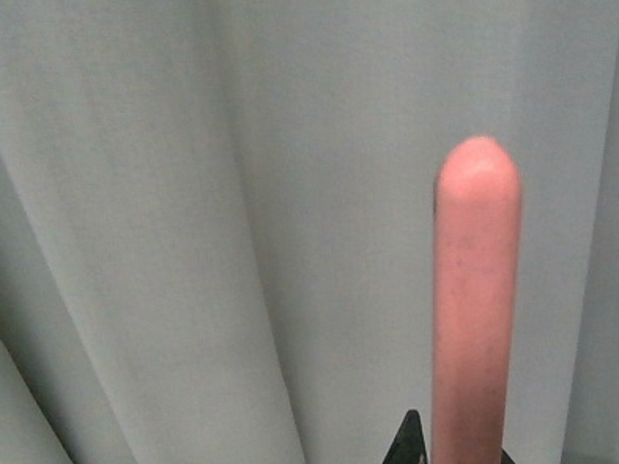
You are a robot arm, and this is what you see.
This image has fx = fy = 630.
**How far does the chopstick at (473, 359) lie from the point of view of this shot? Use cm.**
6.3 cm

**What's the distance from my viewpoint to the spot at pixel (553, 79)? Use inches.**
9.5 in

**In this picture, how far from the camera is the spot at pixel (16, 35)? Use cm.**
21.6 cm

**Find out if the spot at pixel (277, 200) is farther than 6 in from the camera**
yes

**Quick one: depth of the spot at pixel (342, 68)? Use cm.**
26.5 cm

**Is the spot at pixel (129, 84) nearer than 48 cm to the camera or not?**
yes

